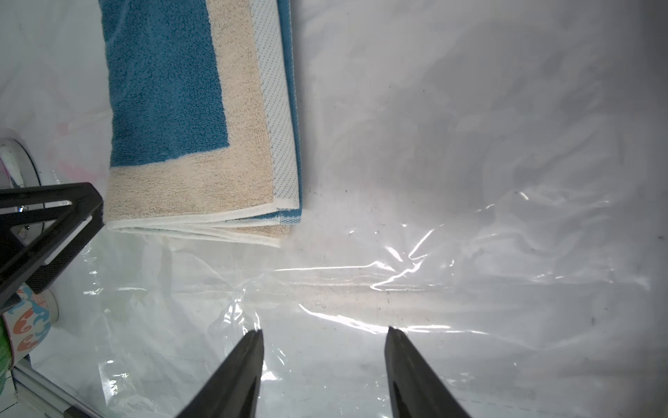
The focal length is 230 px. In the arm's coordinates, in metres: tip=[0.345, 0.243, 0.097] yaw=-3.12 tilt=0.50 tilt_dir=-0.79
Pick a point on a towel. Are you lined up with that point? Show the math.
Towel: at (205, 171)
Where the gripper would land: (367, 274)
Offset right in the image ~ -0.119 m
Offset up in the image ~ 0.067 m
Image right, in the arm's axes = (cos(yaw), sin(yaw)) = (cos(-3.12), sin(-3.12)) = (-1.000, -0.022)
Image up, in the arm's axes = (-sin(yaw), cos(yaw)) = (0.022, -1.000)
Move = offset right * image right + offset up * image up = -0.119 * (-1.000, -0.022) + 0.067 * (0.022, -1.000) = (0.120, -0.064) m
New position = tip + move = (0.345, 0.243) + (0.120, -0.064) = (0.465, 0.179) m
Length of the move = sqrt(0.120**2 + (-0.064)**2) = 0.136 m
Lined up (within 0.02 m)? 0.136 >= 0.02, so no
